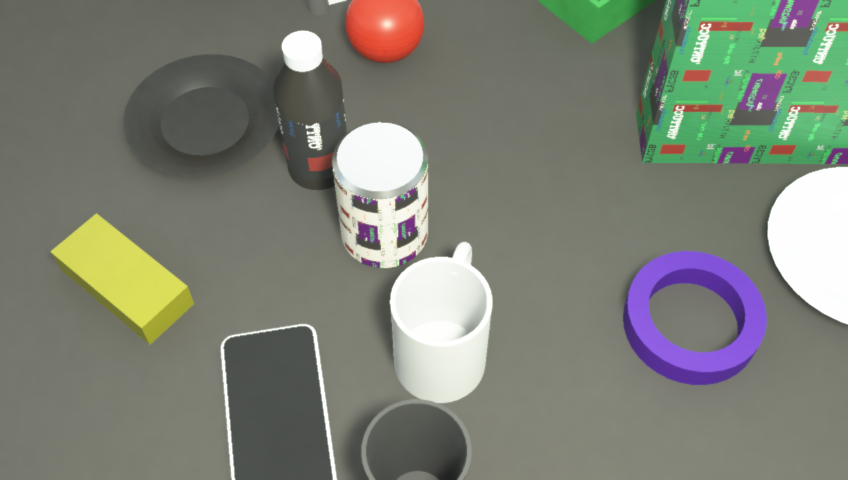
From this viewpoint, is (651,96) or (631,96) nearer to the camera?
(651,96)

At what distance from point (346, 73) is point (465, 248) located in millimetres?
283

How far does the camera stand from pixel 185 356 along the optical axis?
833 millimetres

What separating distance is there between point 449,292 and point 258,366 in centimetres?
16.1

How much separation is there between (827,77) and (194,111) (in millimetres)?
550

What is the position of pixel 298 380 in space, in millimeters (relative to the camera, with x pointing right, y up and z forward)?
(-98, -109, 812)

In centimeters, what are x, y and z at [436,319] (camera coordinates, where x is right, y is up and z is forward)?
(1.0, -6.4, 84.2)

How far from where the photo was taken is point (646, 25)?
3.365 ft

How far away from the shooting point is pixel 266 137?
0.93m

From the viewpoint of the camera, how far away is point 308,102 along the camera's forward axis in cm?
82.5

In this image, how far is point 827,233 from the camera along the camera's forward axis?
2.919ft

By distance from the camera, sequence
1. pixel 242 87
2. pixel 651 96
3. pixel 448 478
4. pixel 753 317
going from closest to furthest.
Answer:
1. pixel 448 478
2. pixel 753 317
3. pixel 651 96
4. pixel 242 87

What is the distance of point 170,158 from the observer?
0.93 metres

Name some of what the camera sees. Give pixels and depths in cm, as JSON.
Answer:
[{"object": "can", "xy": [382, 193], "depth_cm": 78.5}]

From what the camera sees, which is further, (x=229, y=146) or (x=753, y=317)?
(x=229, y=146)

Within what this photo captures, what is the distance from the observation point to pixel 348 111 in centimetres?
96.8

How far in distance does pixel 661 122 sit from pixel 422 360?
30.6 cm

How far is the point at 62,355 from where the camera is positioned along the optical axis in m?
0.83
